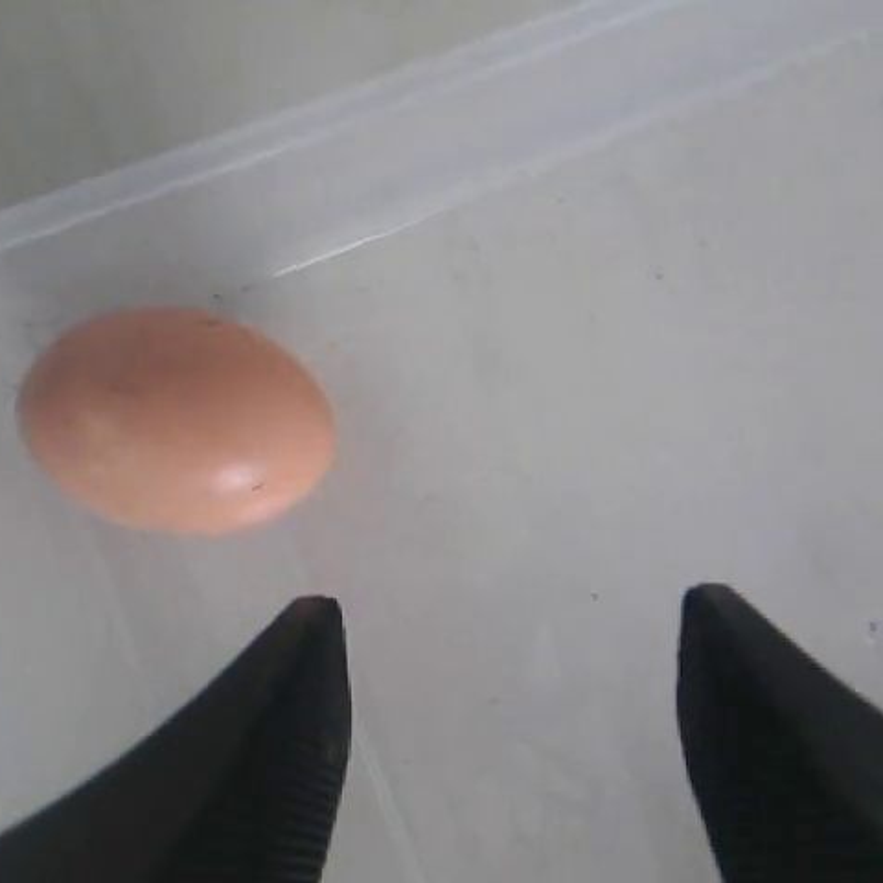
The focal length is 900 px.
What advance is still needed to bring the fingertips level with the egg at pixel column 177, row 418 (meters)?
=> Approximately 0.047 m
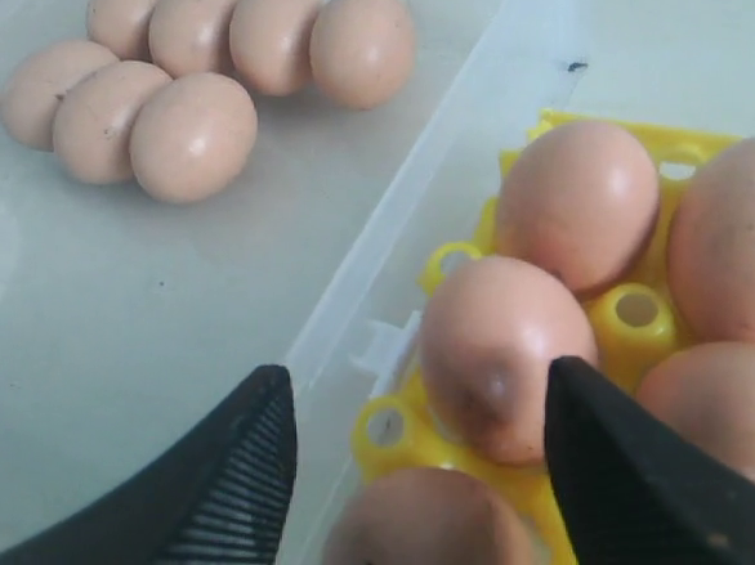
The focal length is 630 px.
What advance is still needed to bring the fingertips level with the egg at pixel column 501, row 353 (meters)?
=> Approximately 0.017 m
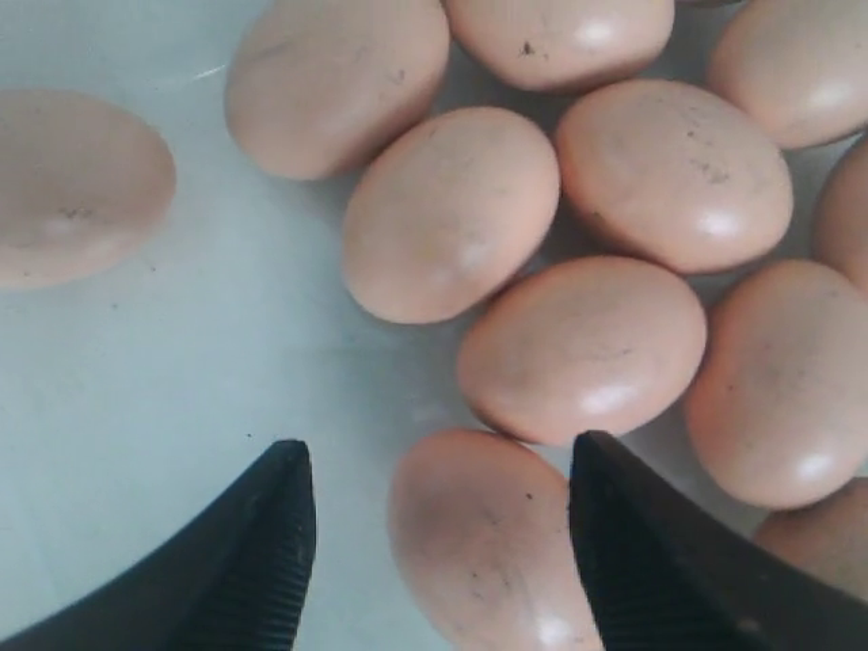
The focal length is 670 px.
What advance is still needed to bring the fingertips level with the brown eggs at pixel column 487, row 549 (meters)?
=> Approximately 0.006 m
